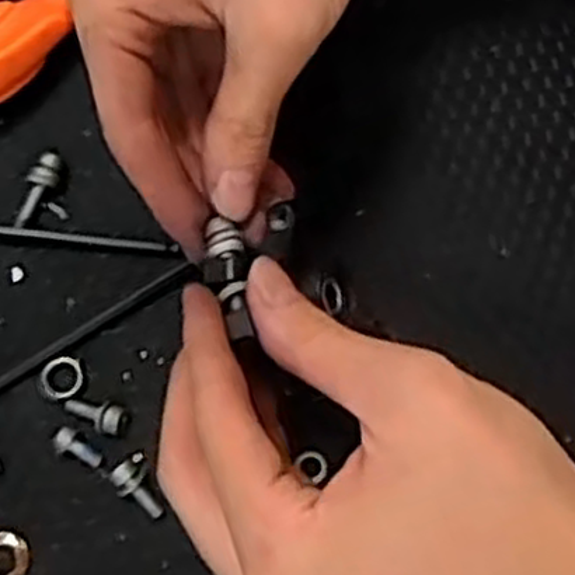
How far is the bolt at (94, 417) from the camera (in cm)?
34.5
